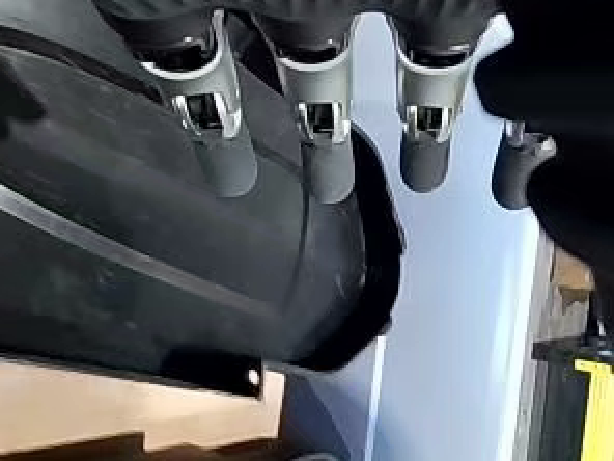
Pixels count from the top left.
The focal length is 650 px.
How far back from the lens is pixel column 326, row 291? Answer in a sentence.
It's about 37.8 cm away.
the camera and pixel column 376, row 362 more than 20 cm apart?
Yes
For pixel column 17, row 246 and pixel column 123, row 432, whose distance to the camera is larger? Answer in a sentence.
Pixel column 123, row 432 is further.
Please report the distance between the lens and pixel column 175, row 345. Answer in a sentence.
The camera is 28.1 cm from pixel column 175, row 345.
